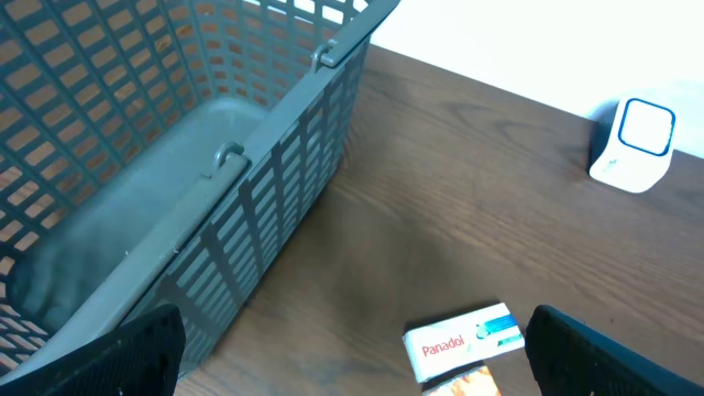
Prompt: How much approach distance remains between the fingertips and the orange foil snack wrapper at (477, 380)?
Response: approx. 178 mm

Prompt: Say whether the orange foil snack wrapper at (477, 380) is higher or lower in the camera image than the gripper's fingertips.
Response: lower

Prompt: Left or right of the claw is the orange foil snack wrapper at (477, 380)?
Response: right

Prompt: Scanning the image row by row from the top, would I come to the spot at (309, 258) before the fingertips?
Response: yes

